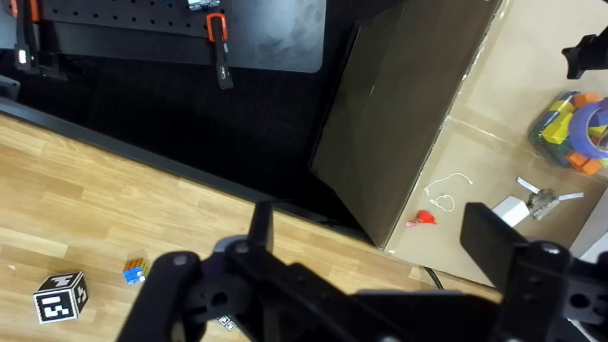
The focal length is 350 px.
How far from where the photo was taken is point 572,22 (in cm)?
60.9

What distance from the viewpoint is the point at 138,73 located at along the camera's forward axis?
3.910 ft

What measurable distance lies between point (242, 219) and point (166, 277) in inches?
22.32

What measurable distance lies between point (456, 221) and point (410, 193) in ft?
0.391

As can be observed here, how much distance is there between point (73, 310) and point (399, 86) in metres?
0.778

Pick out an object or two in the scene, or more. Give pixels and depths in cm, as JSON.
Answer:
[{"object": "cardboard box", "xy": [456, 142], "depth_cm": 63.4}]

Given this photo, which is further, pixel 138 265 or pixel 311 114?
pixel 311 114

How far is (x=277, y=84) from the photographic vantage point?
4.307 feet

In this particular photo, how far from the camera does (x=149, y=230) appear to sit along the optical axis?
62.1cm

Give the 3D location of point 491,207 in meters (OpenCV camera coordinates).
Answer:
(0.369, 0.067, 0.685)

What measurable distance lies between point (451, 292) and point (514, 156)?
2.207 ft

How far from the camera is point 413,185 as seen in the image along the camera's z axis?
25.58 inches

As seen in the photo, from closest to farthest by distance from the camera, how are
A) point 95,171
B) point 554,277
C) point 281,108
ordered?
point 554,277
point 95,171
point 281,108

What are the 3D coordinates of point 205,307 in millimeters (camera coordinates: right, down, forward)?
(-32, 43, 112)

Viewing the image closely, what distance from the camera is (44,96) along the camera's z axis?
44.97 inches

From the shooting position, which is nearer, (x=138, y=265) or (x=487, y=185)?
(x=138, y=265)

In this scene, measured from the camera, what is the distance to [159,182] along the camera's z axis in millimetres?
606

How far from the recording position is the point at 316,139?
1.373 m
